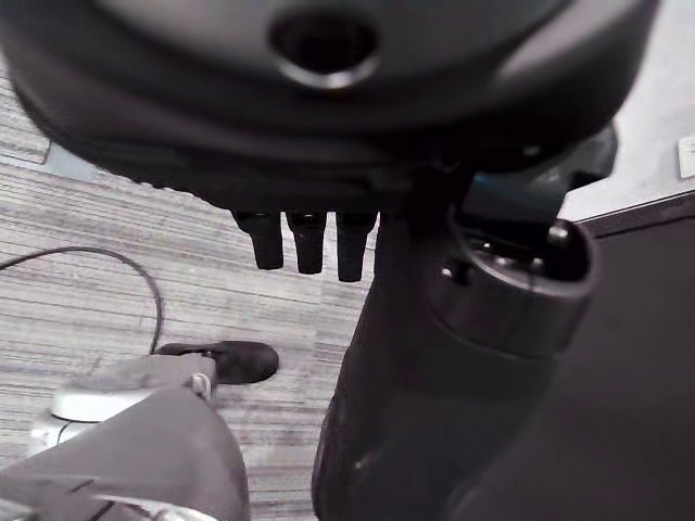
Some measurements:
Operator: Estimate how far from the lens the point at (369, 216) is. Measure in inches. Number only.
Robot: 4.1
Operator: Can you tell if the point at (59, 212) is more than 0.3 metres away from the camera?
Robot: yes
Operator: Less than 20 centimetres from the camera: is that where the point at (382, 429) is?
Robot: yes
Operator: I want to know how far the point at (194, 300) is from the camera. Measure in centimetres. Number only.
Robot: 55.0
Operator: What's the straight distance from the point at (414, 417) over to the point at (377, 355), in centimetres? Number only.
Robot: 1.5
